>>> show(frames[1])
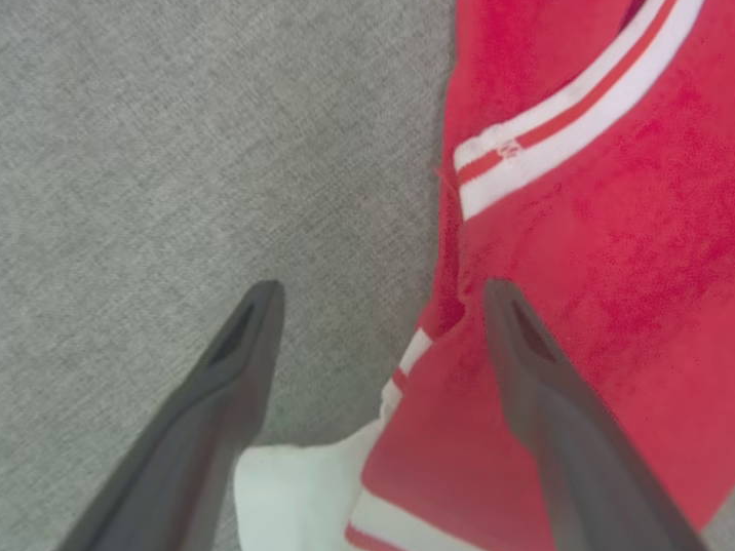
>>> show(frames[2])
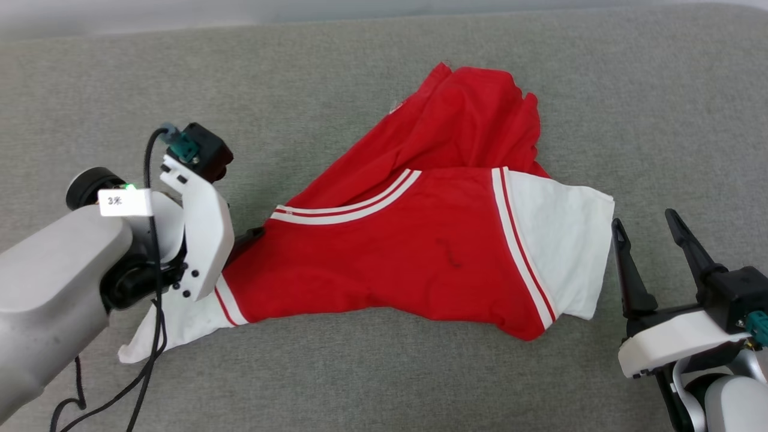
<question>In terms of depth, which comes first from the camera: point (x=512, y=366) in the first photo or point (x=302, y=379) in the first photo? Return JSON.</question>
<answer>{"value": "point (x=512, y=366) in the first photo"}</answer>
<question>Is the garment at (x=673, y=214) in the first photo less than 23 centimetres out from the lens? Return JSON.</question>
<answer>{"value": true}</answer>
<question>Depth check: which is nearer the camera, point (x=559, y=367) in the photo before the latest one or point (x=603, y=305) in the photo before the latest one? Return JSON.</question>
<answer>{"value": "point (x=559, y=367) in the photo before the latest one"}</answer>
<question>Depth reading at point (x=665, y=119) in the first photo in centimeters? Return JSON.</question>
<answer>{"value_cm": 13.5}</answer>
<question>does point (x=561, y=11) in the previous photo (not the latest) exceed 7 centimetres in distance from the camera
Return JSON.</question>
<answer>{"value": true}</answer>
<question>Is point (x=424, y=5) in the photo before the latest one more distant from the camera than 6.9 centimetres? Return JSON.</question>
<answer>{"value": true}</answer>
